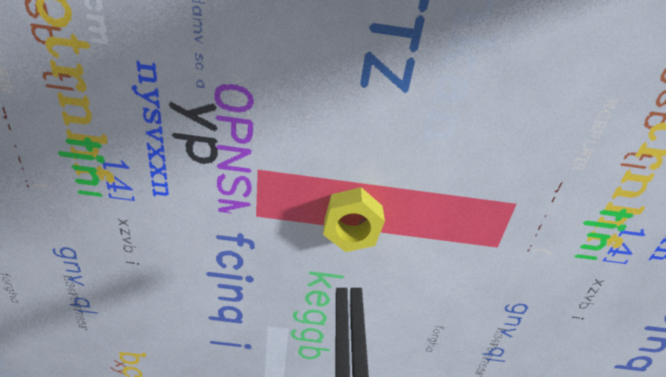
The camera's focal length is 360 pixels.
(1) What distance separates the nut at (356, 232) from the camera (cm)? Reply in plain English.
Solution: Its depth is about 17.9 cm.
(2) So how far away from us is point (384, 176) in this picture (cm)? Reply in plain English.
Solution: Estimated at 17.1 cm.
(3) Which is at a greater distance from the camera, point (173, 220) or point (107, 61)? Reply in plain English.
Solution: Point (173, 220) is further.
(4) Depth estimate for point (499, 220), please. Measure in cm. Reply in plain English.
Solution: It's 18.0 cm away.
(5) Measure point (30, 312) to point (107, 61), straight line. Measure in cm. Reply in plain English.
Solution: Somewhere around 17.5 cm.
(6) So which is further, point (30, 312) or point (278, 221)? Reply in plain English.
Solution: point (30, 312)
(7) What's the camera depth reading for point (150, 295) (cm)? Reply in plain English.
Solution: I'd estimate 21.3 cm.
